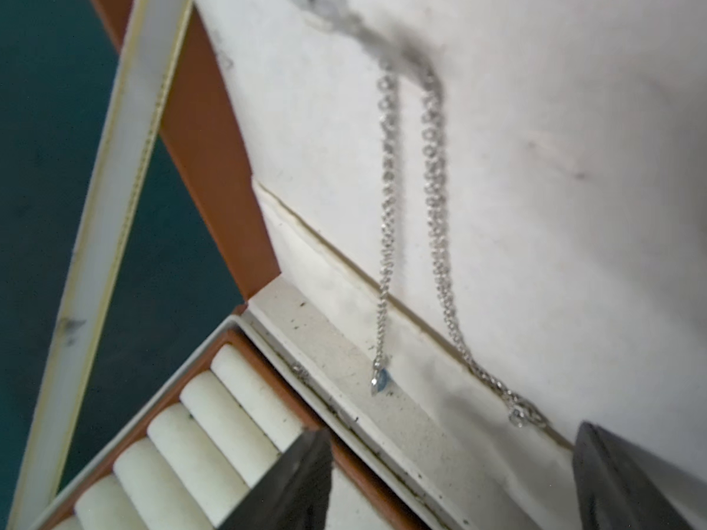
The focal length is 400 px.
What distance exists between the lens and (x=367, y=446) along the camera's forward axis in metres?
0.151

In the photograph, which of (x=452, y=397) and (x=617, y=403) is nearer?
(x=617, y=403)

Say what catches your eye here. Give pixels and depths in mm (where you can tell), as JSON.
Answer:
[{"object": "hook", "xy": [405, 58], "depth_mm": 60}, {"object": "jewelry chain", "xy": [436, 192]}]

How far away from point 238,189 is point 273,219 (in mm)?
14

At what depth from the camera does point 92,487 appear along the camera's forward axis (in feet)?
0.575

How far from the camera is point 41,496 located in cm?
18.3

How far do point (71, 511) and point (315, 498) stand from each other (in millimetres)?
121

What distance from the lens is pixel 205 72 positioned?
4.37 inches

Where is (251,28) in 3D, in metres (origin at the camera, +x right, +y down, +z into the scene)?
(-0.021, -0.047, 0.087)

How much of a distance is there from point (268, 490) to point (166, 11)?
0.329ft

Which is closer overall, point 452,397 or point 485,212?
point 485,212

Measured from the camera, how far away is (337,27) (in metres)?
0.067

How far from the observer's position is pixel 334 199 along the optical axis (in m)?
0.105

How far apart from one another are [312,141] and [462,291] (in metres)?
0.048

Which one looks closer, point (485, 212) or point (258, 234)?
point (485, 212)

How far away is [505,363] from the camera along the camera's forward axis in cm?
9.0

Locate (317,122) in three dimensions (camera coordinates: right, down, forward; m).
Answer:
(-0.007, -0.030, 0.090)

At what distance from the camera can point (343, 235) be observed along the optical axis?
0.113 meters
